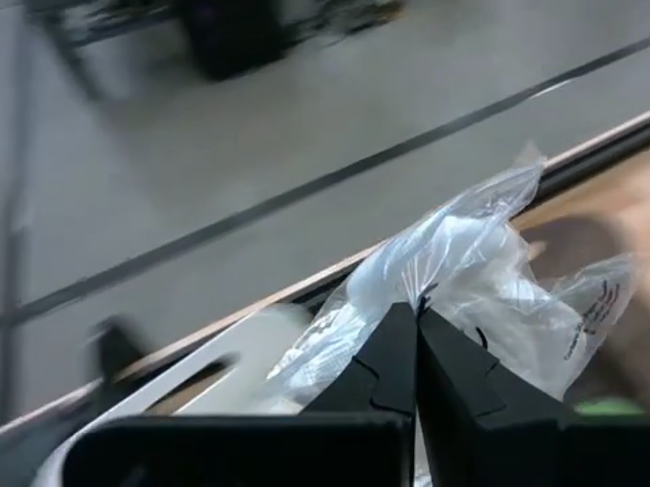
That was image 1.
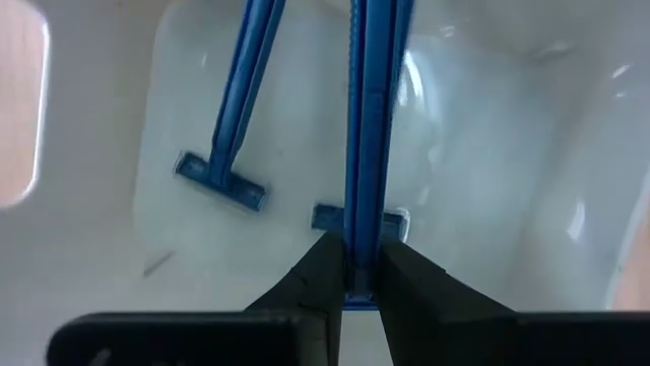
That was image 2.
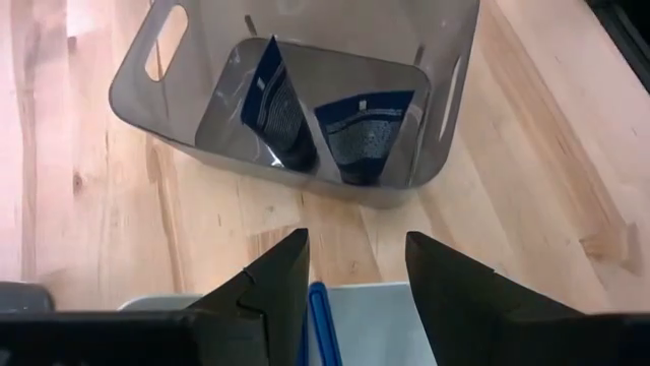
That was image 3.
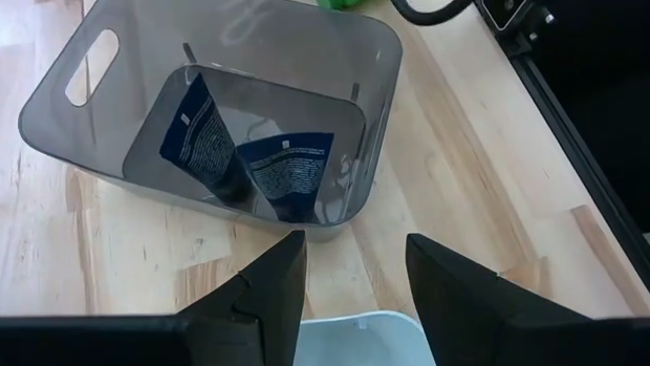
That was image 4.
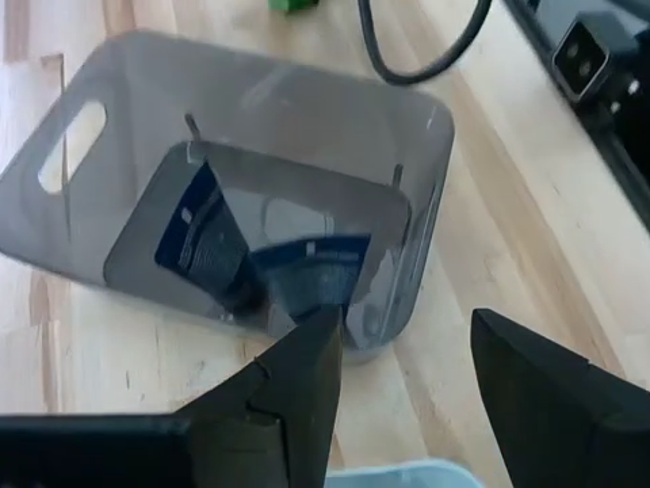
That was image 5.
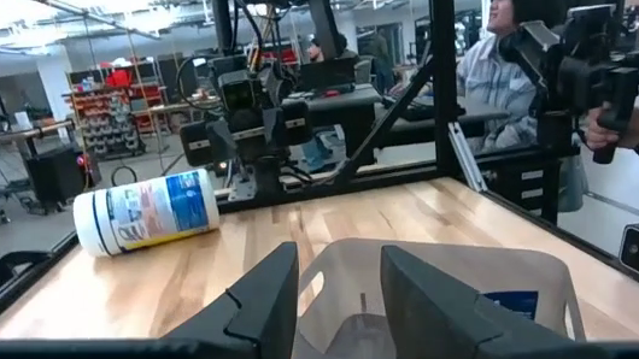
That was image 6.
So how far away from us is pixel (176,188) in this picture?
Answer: It's about 0.46 meters away.
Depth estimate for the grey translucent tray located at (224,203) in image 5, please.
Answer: It's roughly 0.20 meters from the lens.
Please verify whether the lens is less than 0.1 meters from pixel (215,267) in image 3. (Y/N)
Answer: N
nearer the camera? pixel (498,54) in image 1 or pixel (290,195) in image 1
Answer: Pixel (290,195) in image 1 sits closer.
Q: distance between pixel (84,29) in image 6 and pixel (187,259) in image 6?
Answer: It comes to 3.71 meters.
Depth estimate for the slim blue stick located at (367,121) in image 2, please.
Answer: About 0.08 meters from the camera.
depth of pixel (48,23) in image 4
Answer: 0.31 meters.
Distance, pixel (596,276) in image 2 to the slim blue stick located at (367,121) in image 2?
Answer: That's roughly 0.16 meters.
